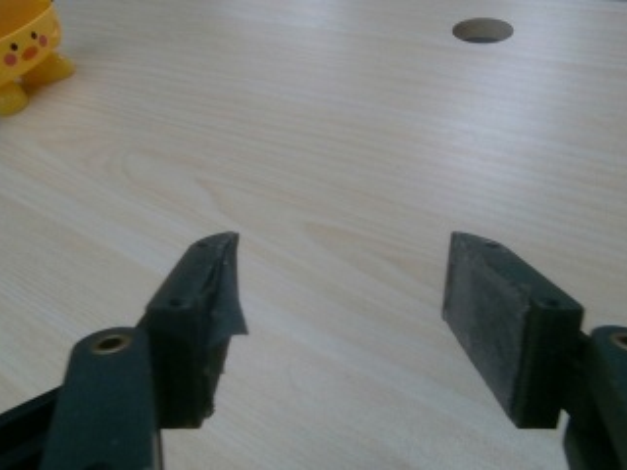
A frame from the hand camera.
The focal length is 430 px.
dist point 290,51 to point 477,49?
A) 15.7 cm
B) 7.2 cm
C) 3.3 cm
A
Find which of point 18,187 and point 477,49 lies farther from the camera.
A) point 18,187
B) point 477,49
B
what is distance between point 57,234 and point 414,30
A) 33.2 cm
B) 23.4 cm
A
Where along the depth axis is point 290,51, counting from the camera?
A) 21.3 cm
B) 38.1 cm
B
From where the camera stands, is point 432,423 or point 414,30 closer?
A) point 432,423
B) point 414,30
A
